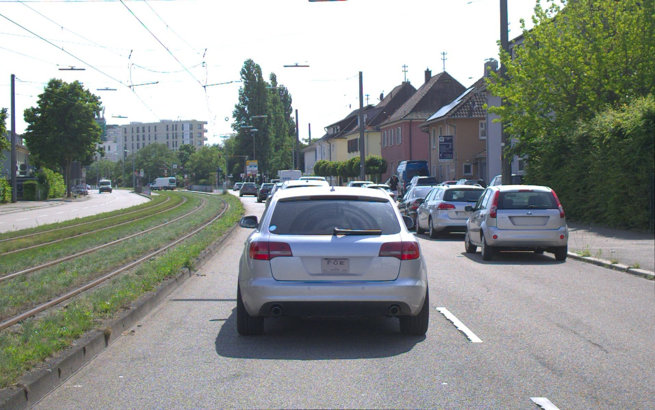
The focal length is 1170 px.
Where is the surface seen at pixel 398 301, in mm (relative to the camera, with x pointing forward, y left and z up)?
(10177, -634, -868)

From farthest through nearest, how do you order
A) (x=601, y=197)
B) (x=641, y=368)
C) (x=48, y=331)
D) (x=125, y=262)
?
1. (x=601, y=197)
2. (x=125, y=262)
3. (x=48, y=331)
4. (x=641, y=368)

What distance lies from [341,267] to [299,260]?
43cm

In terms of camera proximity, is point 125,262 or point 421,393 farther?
point 125,262

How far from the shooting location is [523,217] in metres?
22.3

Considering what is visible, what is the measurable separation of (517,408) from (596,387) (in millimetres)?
1213

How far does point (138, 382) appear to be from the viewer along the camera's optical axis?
882 cm

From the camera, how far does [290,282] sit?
1022 centimetres

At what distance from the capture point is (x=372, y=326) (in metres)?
10.5

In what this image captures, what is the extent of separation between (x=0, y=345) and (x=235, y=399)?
2376mm

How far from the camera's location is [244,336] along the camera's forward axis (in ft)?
35.7

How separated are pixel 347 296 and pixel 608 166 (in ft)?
84.6

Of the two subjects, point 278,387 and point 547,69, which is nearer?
point 278,387

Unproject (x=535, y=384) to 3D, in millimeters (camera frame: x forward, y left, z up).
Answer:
(8936, -1606, -1395)

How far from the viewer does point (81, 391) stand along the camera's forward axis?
8462 mm

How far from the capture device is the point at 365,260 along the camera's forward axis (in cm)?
1018

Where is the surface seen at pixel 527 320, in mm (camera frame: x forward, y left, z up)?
(13077, -2258, -1327)

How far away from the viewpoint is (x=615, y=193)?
35.4 metres

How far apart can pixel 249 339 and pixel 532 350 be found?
263 cm

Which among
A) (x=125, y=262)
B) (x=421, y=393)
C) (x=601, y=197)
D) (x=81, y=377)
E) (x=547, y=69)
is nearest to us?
(x=421, y=393)

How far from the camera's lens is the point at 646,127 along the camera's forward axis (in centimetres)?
3144

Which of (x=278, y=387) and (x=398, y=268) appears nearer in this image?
(x=278, y=387)

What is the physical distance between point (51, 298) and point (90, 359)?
4322 mm
